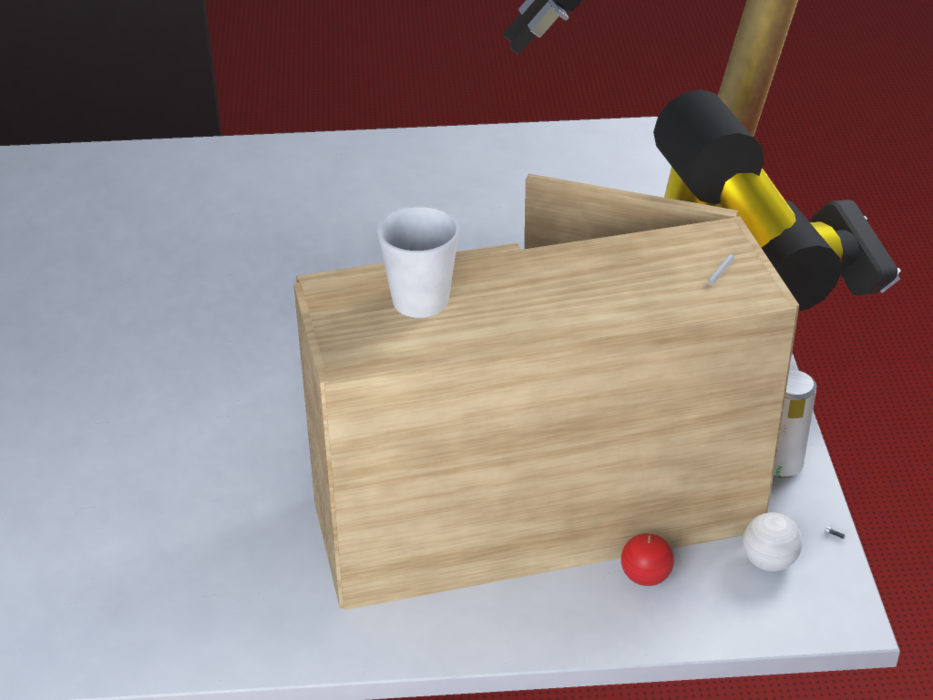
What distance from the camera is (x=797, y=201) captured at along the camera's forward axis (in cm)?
407.7

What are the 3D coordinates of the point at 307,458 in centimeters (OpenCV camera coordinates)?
(-19.8, 13.4, 199.6)

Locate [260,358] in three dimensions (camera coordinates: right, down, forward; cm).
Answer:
(-27.6, 1.2, 214.8)

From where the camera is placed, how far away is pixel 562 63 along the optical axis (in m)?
4.642

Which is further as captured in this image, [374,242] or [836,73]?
[836,73]

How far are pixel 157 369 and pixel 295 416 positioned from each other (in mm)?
215

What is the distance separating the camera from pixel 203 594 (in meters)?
1.821

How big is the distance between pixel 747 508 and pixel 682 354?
26.9 centimetres

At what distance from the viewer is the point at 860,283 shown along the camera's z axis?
2016 mm

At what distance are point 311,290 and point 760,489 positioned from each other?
1.858 feet

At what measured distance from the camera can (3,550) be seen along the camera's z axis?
187.7cm

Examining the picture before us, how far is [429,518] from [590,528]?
0.195 m

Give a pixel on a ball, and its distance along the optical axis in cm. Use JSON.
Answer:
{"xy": [772, 541], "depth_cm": 179.8}

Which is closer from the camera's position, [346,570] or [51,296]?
[346,570]

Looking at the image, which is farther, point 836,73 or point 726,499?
point 836,73

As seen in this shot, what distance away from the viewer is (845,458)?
333.9 centimetres

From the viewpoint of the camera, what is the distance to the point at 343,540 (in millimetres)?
1733

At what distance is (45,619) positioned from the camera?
5.889 ft
